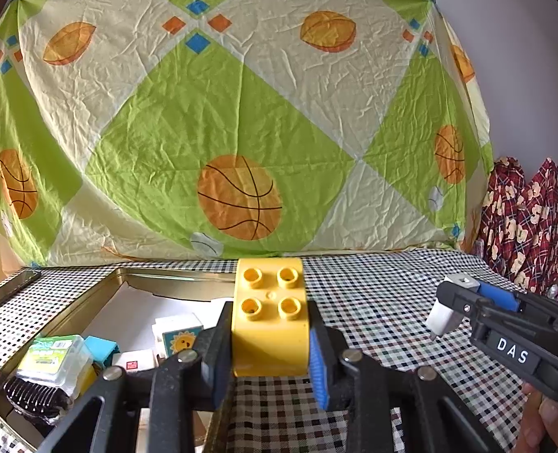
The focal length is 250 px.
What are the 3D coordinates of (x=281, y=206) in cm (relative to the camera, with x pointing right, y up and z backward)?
(0.5, 3.8, -47.1)

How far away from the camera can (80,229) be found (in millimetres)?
395

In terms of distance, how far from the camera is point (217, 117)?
406 mm

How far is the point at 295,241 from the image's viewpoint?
0.499 m

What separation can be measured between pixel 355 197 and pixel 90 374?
0.518 m

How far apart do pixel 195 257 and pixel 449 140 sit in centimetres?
69.0

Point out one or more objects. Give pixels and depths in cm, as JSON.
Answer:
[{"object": "yellow brick", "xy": [271, 326], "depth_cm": 9.3}]

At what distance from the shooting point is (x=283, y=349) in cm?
8.9

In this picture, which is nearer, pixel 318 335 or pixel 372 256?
pixel 318 335

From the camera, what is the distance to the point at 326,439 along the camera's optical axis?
13.6cm

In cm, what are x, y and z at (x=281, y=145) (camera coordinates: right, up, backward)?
(0.6, 14.9, -44.6)

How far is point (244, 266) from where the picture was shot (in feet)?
0.380

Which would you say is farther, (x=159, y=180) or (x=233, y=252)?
(x=233, y=252)

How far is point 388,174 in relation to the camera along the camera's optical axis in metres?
0.510

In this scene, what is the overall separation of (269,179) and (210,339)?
15.53 inches

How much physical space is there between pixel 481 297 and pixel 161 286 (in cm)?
36.7

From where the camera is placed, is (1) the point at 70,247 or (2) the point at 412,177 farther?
(2) the point at 412,177

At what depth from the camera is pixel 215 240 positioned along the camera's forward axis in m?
0.469
